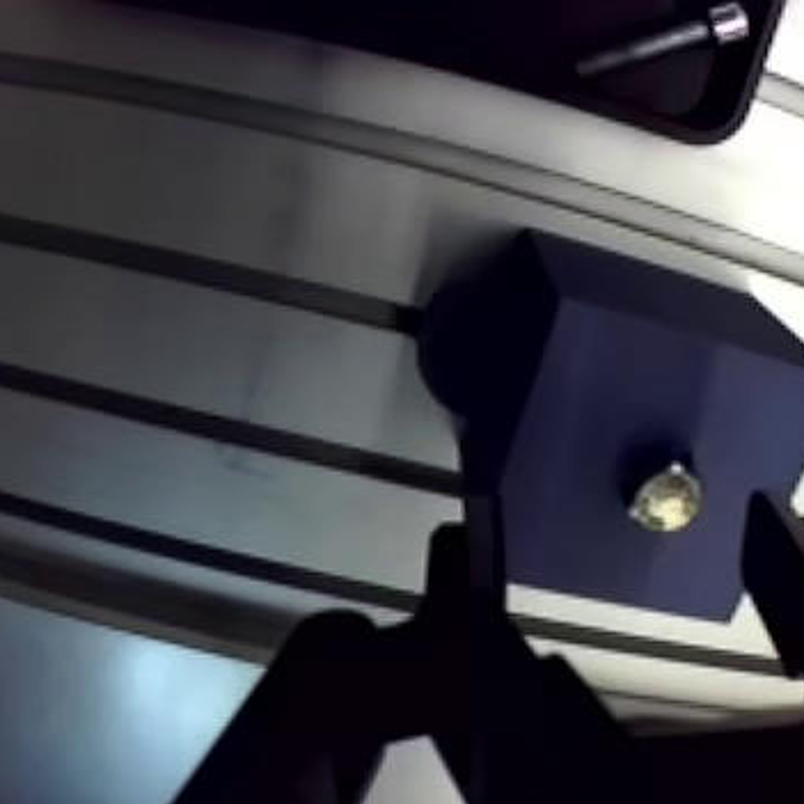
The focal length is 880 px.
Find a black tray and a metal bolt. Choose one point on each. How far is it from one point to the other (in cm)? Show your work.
Black tray: at (722, 95), depth ~ 22.1 cm
Metal bolt: at (665, 493), depth ~ 20.0 cm
Offset in the image plane ~ 10.9 cm
Depth offset = 22.1 - 20.0 = 2.1 cm
Total distance = sqrt(offset in the image plane**2 + depth offset**2) = sqrt(10.9**2 + 2.1**2) = 11.1 cm
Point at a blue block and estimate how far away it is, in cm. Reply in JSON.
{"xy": [562, 390], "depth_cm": 19.7}
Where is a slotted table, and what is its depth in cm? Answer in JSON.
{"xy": [150, 298], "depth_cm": 25.5}
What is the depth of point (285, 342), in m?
0.263
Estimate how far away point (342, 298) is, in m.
0.264
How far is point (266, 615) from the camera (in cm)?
30.9
